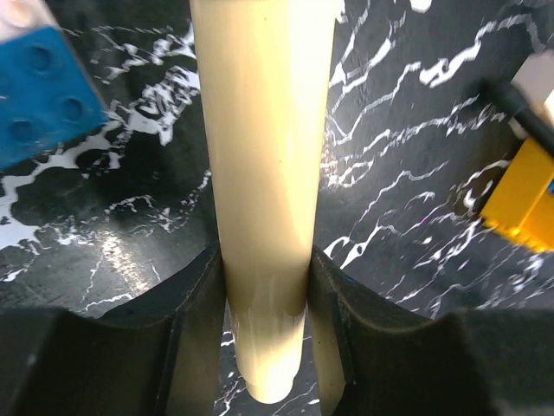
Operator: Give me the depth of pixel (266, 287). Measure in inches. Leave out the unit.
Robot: 4.4
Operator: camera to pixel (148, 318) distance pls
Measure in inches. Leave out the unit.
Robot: 2.7
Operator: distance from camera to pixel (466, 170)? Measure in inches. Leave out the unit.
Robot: 10.0
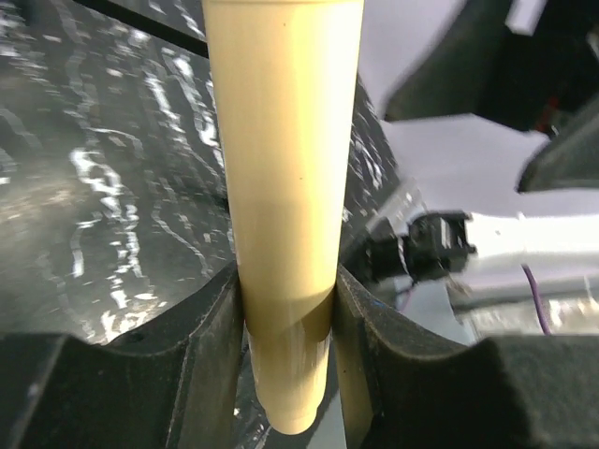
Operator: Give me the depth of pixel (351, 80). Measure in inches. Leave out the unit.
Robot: 3.2
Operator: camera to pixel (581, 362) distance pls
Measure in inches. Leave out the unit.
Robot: 1.3
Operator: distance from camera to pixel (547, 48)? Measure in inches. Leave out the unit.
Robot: 7.5
